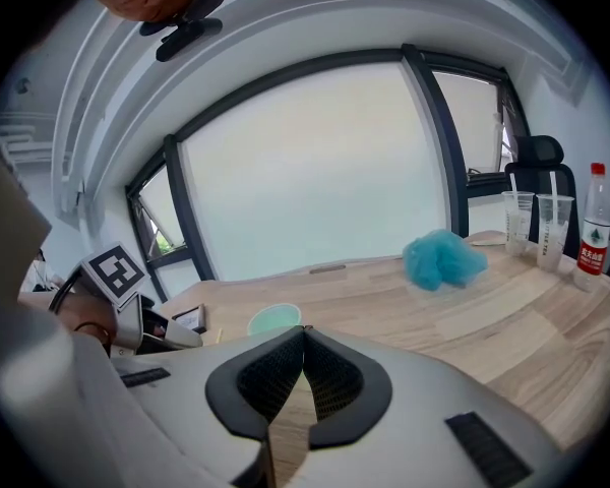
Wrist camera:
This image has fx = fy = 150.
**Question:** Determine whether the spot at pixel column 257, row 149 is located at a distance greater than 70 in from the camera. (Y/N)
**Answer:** N

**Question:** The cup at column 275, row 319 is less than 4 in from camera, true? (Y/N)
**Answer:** N

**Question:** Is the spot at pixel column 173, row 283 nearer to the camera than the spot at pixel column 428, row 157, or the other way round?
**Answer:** In this photo, of the spot at pixel column 428, row 157 and the spot at pixel column 173, row 283, the one closer to the camera is the spot at pixel column 428, row 157.

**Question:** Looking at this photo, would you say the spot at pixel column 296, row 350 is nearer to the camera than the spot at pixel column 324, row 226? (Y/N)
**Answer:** Y

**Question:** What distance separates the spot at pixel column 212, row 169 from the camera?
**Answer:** Relative to the camera, the spot at pixel column 212, row 169 sits at a depth of 33.1 in.

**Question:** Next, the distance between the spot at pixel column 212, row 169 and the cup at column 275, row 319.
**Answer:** A straight line from the spot at pixel column 212, row 169 to the cup at column 275, row 319 would be 40.2 in long.

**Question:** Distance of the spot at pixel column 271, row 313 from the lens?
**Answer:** The camera is separated from the spot at pixel column 271, row 313 by 8.0 in.

